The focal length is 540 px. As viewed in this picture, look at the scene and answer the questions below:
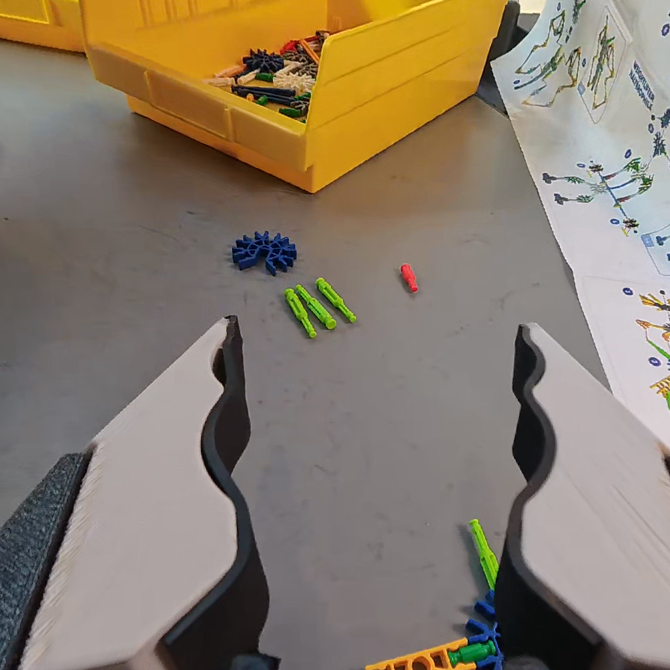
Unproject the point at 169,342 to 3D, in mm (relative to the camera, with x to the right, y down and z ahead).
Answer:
(-83, 6, 285)

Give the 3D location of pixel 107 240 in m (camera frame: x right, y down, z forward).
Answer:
(-0.133, -0.053, 0.344)

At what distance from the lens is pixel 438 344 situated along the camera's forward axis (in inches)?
11.49

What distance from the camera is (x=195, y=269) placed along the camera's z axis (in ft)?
1.07

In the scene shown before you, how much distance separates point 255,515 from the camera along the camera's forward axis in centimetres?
21.6

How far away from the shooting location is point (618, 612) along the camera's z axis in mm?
60

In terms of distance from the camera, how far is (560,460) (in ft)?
0.28

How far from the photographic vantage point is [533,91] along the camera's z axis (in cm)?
54.0

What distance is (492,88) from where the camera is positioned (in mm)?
566

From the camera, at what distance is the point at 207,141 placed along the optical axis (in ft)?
1.41

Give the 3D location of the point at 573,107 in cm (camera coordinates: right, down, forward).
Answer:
(22.2, -20.5, 49.6)

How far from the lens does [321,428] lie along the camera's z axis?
248mm
